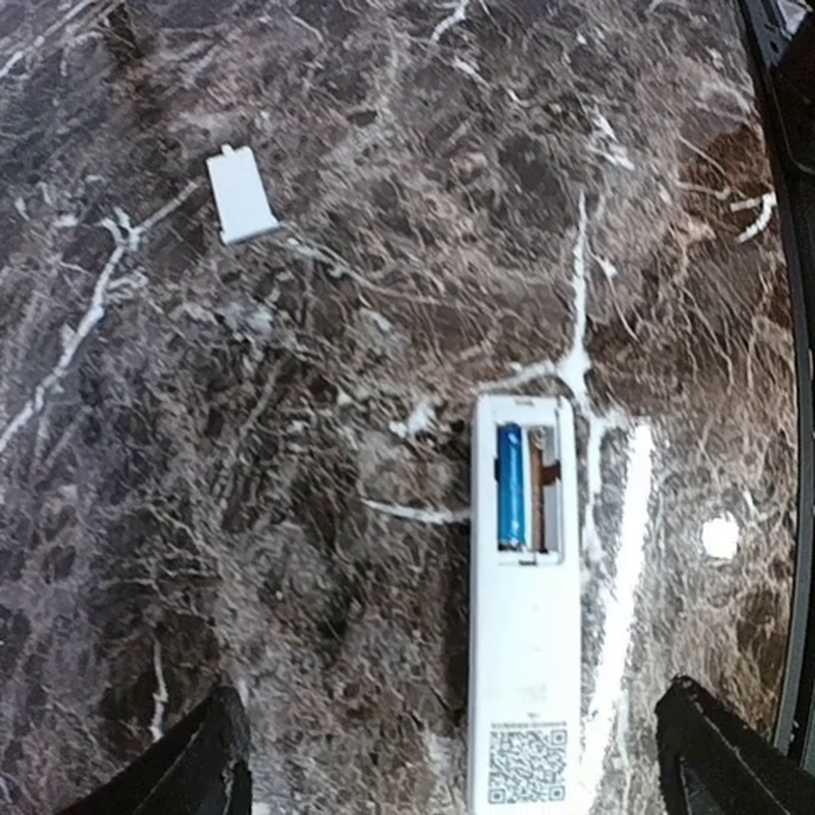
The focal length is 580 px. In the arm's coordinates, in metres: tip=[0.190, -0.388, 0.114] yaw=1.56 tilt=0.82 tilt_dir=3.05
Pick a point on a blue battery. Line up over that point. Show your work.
Blue battery: pixel (511, 449)
Going straight down, the gripper lands at: (430, 680)
Offset right in the image ≈ 0.028 m
Offset up in the image ≈ 0.079 m
Image right, in the arm's axes = (cos(yaw), sin(yaw)) = (cos(1.56), sin(1.56)) = (0.011, 1.000)
Image up, in the arm's axes = (-sin(yaw), cos(yaw)) = (-1.000, 0.011)
Move = offset right × image right + offset up × image up = 0.028 × (0.011, 1.000) + 0.079 × (-1.000, 0.011) = (-0.079, 0.029) m
New position = tip + move = (0.190, -0.388) + (-0.079, 0.029) = (0.111, -0.359) m
Distance to move = √((-0.079)² + 0.029²) = 0.084 m
Already lined up (within 0.02 m)? 0.084 ≥ 0.02, so no
